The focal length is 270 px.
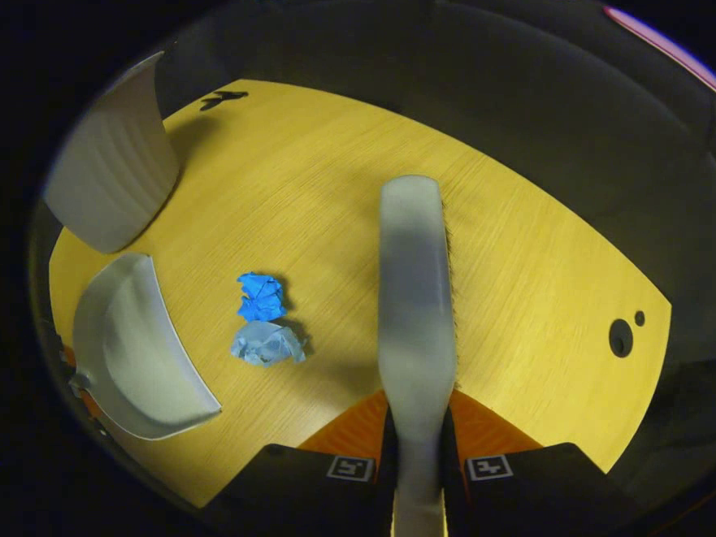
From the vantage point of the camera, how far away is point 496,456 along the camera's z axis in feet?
0.178

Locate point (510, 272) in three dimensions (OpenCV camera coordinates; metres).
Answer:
(0.137, 0.003, 0.205)

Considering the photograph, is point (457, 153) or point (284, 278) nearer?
point (284, 278)

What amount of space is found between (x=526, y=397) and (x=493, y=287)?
116 millimetres

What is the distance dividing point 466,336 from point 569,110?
0.260 meters

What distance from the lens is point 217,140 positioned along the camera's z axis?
29.2cm

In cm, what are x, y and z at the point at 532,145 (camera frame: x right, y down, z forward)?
(17.6, -15.5, 20.0)

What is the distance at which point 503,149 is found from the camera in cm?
23.6

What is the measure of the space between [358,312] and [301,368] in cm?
6.7

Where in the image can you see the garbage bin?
(112, 165)

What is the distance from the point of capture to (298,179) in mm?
251

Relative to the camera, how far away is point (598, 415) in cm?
13.6

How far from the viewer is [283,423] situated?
0.529 feet

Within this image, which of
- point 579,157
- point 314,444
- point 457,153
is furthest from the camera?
point 457,153

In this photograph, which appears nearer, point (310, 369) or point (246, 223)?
point (310, 369)

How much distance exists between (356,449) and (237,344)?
12.7 cm

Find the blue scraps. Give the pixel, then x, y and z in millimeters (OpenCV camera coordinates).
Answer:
[262, 329], at (-71, 48, 175)

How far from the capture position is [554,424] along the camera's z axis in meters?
0.143

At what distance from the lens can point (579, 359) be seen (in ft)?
0.545

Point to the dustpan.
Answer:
[132,351]
